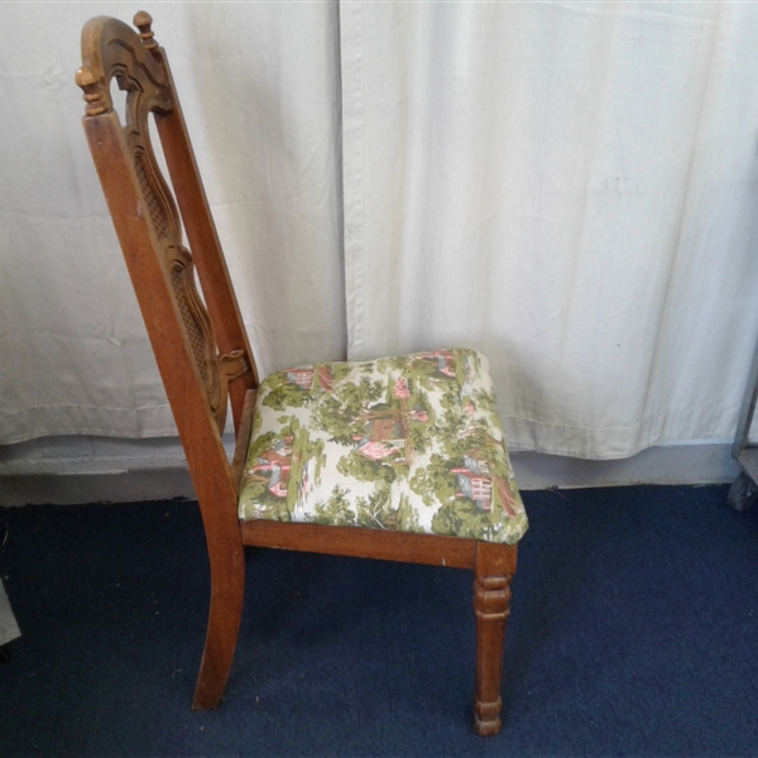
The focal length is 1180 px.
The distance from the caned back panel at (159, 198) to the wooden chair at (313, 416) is 0.46 meters.
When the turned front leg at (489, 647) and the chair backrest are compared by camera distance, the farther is the turned front leg.
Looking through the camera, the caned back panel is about 1.73 meters away.
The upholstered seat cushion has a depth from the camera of 1.88 meters.
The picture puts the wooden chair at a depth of 1.96 meters.
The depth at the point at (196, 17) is 1.89 meters.
